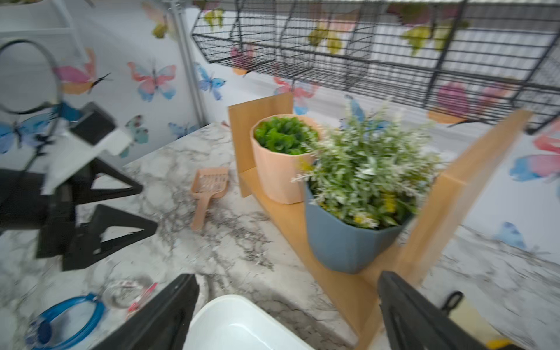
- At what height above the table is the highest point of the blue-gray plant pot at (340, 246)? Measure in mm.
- about 194 millimetres
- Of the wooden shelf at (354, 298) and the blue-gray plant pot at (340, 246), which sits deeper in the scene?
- the wooden shelf
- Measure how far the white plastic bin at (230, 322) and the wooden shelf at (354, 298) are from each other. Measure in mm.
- about 187 millimetres
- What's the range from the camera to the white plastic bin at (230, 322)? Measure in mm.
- about 298 millimetres
